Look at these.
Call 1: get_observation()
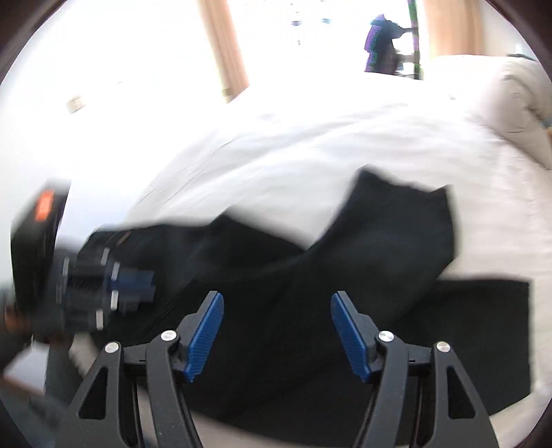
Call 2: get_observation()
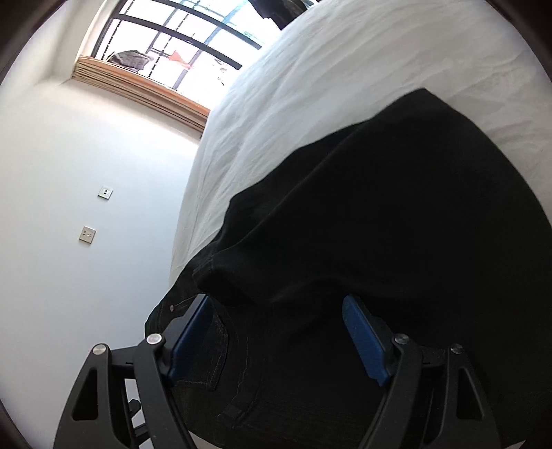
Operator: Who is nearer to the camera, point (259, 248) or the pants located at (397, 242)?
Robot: The pants located at (397, 242).
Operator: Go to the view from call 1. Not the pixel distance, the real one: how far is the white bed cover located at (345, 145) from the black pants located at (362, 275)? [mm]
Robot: 285 mm.
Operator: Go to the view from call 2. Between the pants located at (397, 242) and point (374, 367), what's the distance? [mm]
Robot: 66 mm.
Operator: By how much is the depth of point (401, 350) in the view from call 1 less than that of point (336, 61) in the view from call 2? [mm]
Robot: 155 mm.
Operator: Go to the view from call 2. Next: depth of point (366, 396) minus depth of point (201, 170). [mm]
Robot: -415 mm.
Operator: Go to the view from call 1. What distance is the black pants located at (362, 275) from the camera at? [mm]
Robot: 220 mm.
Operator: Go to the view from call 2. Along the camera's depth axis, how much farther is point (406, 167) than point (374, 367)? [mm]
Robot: 36 mm.
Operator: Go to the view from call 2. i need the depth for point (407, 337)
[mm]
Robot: 65 mm.
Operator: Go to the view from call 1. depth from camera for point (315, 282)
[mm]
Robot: 228 mm.
